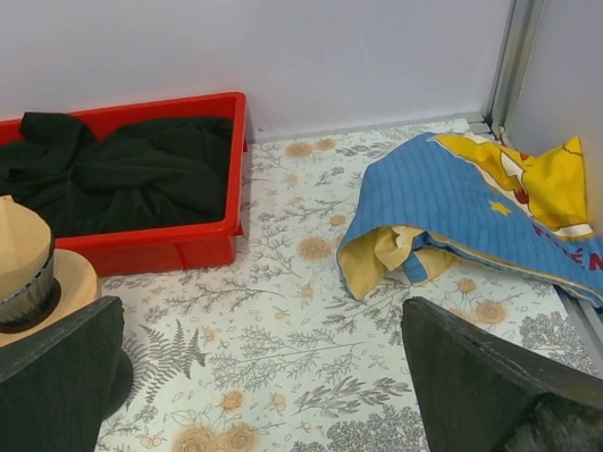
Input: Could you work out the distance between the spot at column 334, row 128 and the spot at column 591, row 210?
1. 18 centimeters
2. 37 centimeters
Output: 2.
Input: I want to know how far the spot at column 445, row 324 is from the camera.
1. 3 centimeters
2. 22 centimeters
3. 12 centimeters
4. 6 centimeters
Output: 3.
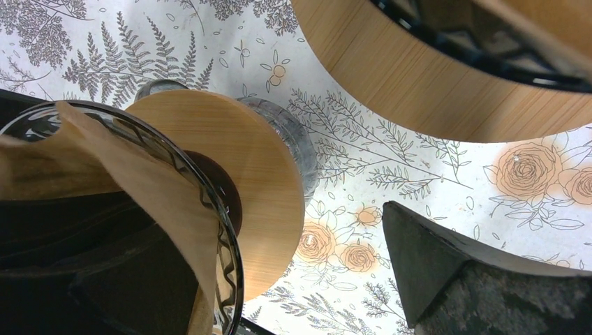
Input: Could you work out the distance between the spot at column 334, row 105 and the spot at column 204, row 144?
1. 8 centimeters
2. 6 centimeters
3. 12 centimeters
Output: 3.
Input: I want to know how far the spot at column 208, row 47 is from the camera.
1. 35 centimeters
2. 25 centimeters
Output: 2.
